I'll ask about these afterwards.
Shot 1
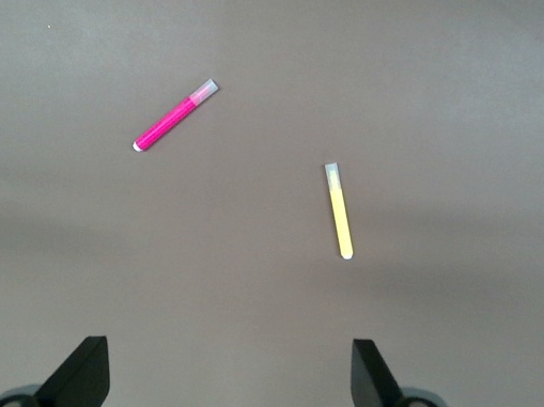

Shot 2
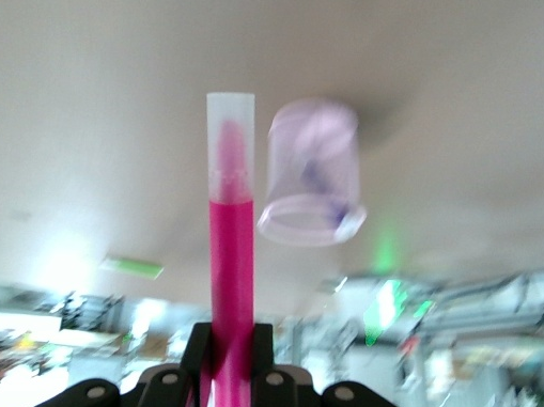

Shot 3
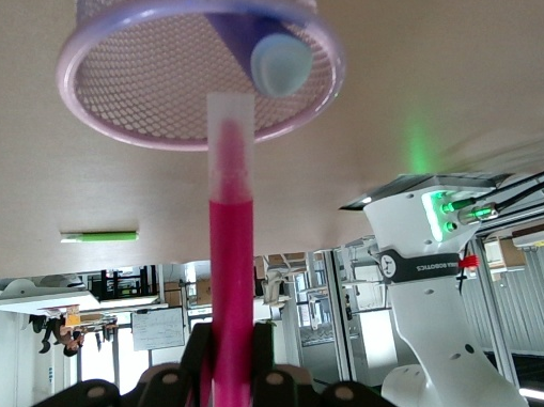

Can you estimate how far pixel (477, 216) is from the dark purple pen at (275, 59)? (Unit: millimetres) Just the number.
629
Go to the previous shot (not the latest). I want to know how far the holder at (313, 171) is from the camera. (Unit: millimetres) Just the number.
347
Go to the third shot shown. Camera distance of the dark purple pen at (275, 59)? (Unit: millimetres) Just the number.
109
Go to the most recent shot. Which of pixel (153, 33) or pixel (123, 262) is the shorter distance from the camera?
pixel (153, 33)
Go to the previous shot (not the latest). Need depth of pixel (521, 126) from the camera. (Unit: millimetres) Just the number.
386
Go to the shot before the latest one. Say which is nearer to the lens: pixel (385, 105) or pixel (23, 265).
pixel (385, 105)
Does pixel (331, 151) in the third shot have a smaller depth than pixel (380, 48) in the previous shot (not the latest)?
No
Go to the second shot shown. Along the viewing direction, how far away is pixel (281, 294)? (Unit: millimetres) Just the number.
1153
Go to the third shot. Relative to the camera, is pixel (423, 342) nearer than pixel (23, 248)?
Yes
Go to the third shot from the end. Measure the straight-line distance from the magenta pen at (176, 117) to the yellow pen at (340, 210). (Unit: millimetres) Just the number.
247
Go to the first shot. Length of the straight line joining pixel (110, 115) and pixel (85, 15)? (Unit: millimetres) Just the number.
125
